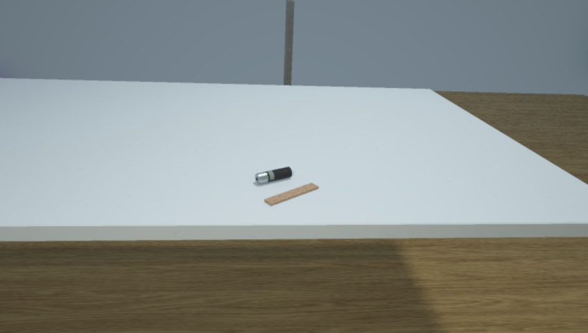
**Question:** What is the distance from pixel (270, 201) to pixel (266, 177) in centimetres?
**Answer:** Approx. 7.4 cm.

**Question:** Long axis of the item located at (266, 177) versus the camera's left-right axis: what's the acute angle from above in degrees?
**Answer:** Approx. 32 deg.

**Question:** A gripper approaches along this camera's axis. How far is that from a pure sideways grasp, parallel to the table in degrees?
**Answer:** Approx. 24 deg.

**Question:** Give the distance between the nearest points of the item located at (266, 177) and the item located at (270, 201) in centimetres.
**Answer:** Approx. 4.1 cm.

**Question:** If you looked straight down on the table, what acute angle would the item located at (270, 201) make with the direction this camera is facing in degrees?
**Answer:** Approx. 49 deg.

